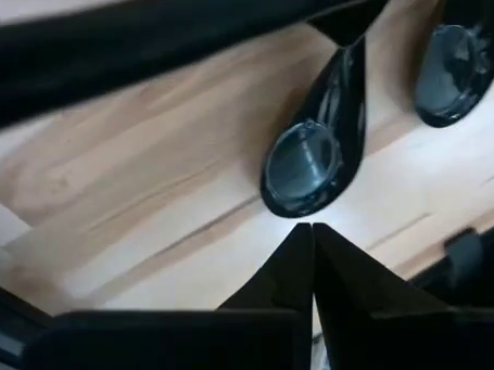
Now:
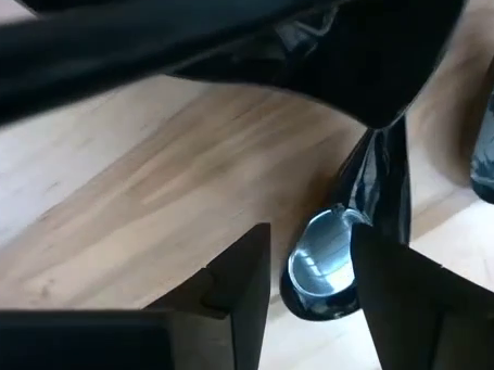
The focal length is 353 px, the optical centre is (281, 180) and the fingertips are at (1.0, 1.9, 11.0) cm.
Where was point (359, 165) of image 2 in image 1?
[327, 84]
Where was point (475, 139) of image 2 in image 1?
[419, 71]
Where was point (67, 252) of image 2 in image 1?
[85, 146]
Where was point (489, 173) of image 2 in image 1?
[430, 101]
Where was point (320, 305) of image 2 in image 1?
[290, 204]
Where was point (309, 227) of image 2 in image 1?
[283, 138]
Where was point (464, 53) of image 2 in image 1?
out of view
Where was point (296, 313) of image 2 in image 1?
[272, 209]
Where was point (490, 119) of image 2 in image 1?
[432, 56]
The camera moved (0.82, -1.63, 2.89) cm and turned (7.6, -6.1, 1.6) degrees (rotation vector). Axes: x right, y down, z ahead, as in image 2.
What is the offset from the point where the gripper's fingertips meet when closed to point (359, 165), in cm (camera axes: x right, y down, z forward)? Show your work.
Same point in image 1: (327, 84)
Lens distortion: small
Corrected for the turn = (327, 84) rotated by (-7.6, 6.1, -1.6) degrees = (362, 130)
Shift in y = 130 - 165 = -35 px
Pixels from centre = 130 - 180 = -50 px
Depth = (focal length * move down - pixels from centre * move ahead) / shift = (353 * (-1.63) - (-50) * 2.89) / (-35) = (-575.39 - (-144.5)) / (-35) = -430.89 / (-35) = 12.3 cm
Right of the camera = (x - centre x) * depth / focal length = (359 - 281) * 12.3 / 353 = 2.7 cm
Down from the camera = (y - centre y) * depth / focal length = (165 - 180) * 12.3 / 353 = -0.5 cm
Offset = (right, down, depth) - fingertips = (2.7, -0.5, 12.3) - (1.0, 1.9, 11.0) = (1.7, -2.4, 1.3) cm
Between the fingers? no
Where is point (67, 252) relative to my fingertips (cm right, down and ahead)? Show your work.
Same point in image 1: (85, 146)
Lens distortion: small
Corrected for the turn = (85, 146) rotated by (-7.6, 6.1, -1.6) degrees = (132, 198)
Shift in x = 132 - 67 = 65 px
Pixels from centre = 132 - 281 = -149 px
Depth = (focal length * move right - pixels from centre * move ahead) / shift = (353 * 0.82 - (-149) * 2.89) / 65 = (289.46 - (-430.61)) / 65 = 720.07 / 65 = 11.1 cm
Right of the camera = (x - centre x) * depth / focal length = (67 - 281) * 11.1 / 353 = -6.7 cm
Down from the camera = (y - centre y) * depth / focal length = (252 - 180) * 11.1 / 353 = 2.3 cm
Offset = (right, down, depth) - fingertips = (-6.7, 2.3, 11.1) - (1.0, 1.9, 11.0) = (-7.7, 0.4, 0.1) cm
Between the fingers? no
